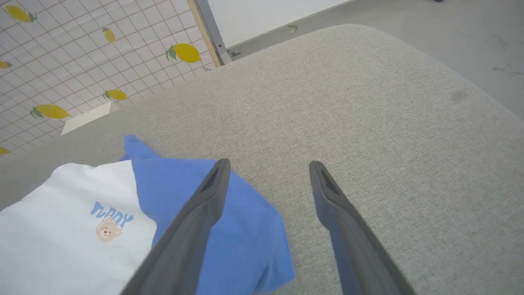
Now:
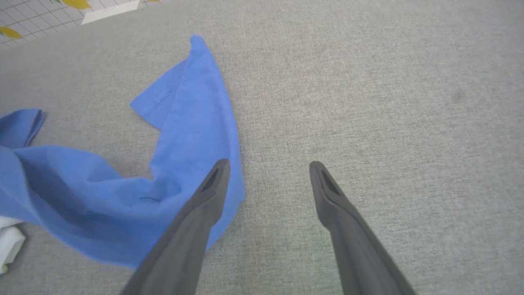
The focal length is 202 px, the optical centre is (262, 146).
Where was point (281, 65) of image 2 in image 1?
[199, 134]
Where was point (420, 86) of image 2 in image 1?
[288, 125]
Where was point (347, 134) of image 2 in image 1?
[243, 169]
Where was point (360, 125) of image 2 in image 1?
[250, 161]
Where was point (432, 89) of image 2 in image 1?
[296, 124]
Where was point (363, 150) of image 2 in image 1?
[253, 176]
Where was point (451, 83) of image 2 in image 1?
[309, 117]
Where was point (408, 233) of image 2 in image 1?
[287, 224]
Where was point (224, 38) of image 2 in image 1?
[162, 124]
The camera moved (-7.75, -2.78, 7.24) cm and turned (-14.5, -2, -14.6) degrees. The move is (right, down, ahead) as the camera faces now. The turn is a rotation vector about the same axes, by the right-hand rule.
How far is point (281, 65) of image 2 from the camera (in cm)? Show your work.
Match in image 1: (199, 134)
Lens distortion: small
Corrected for the turn = (199, 134) rotated by (14.5, 2, 14.6) degrees = (215, 66)
Parallax in x = 215 - 281 = -66 px
Pixels from centre = 215 - 262 = -47 px
Depth = (focal length × move right - pixels from centre × move ahead) / parallax = (202 × (-7.75) - (-47) × 7.24) / (-66) = (-1565.5 - (-340.28)) / (-66) = -1225.22 / (-66) = 18.6 cm
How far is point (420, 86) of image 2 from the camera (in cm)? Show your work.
Match in image 1: (288, 125)
Lens distortion: small
Corrected for the turn = (288, 125) rotated by (14.5, 2, 14.6) degrees = (308, 80)
Parallax in x = 308 - 420 = -112 px
Pixels from centre = 308 - 262 = 46 px
Depth = (focal length × move right - pixels from centre × move ahead) / parallax = (202 × (-7.75) - 46 × 7.24) / (-112) = (-1565.5 - 333.04) / (-112) = -1898.54 / (-112) = 17.0 cm
